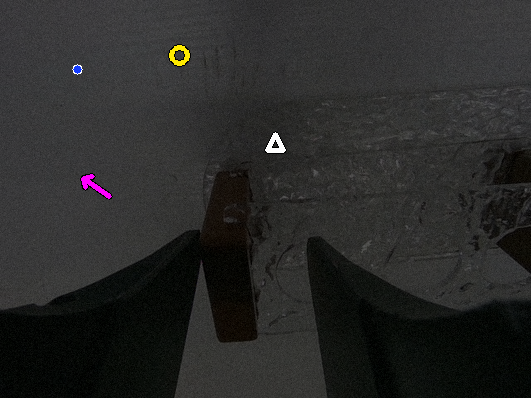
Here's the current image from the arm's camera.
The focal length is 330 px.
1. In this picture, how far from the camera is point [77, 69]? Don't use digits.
seventeen centimetres
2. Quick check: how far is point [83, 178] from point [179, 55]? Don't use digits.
ten centimetres
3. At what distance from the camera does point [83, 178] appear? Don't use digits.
twenty centimetres
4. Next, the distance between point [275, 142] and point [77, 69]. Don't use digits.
eleven centimetres
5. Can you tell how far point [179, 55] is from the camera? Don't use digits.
seventeen centimetres
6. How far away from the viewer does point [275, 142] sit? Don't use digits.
nineteen centimetres
